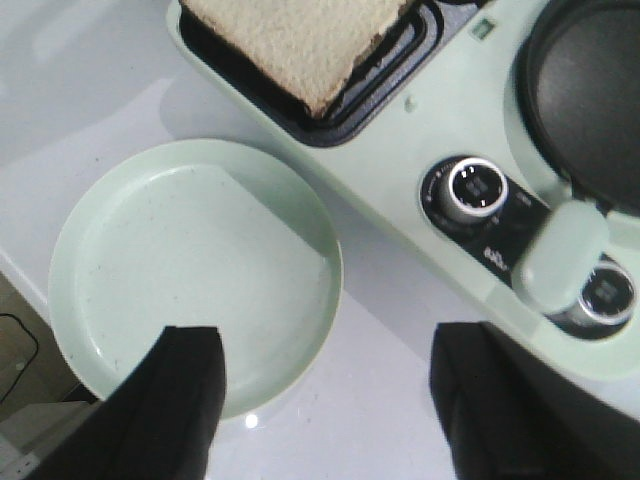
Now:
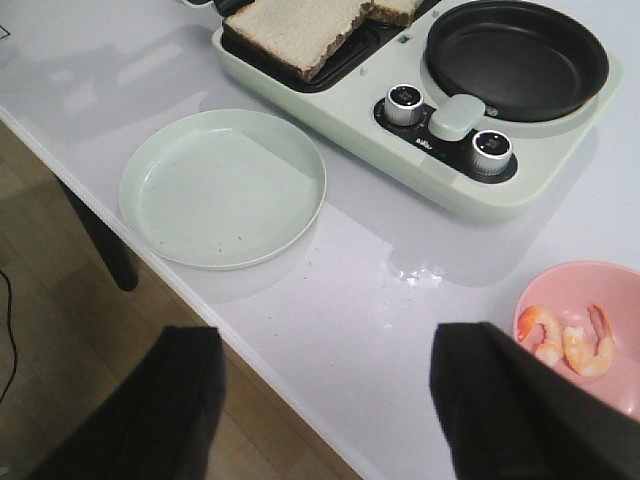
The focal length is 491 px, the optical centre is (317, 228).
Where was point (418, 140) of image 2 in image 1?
[487, 251]
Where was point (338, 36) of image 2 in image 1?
[374, 38]
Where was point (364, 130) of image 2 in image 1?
[405, 227]
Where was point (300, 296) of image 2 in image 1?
[303, 450]
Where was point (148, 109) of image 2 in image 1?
[85, 112]
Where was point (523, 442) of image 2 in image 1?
on the gripper
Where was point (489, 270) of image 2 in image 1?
hidden
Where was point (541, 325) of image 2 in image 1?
out of view
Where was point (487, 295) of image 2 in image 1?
hidden
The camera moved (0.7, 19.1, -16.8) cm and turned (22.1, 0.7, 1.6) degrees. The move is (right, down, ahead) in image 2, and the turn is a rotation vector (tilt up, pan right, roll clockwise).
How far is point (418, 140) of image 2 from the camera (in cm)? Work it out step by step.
Same point in image 1: (487, 251)
Lens distortion: small
With the camera's turn undone = (487, 251) rotated by (-22.1, -0.7, -1.6) degrees = (500, 449)
Disparity in y = 449 - 140 = 309 px
Pixels from centre = 449 - 228 = 221 px
Depth = (focal length * move down - pixels from centre * move ahead) / disparity = (491 * 19.1 - 221 * (-16.8)) / 309 = (9378.1 - (-3712.8)) / 309 = 13090.9 / 309 = 42.4 cm
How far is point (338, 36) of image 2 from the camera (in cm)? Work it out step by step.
Same point in image 1: (374, 38)
Lens distortion: small
With the camera's turn undone = (374, 38) rotated by (-22.1, -0.7, -1.6) degrees = (362, 235)
Disparity in y = 235 - 36 = 199 px
Pixels from centre = 235 - 228 = 7 px
Depth = (focal length * move down - pixels from centre * move ahead) / disparity = (491 * 19.1 - 7 * (-16.8)) / 199 = (9378.1 - (-117.6)) / 199 = 9495.7 / 199 = 47.7 cm
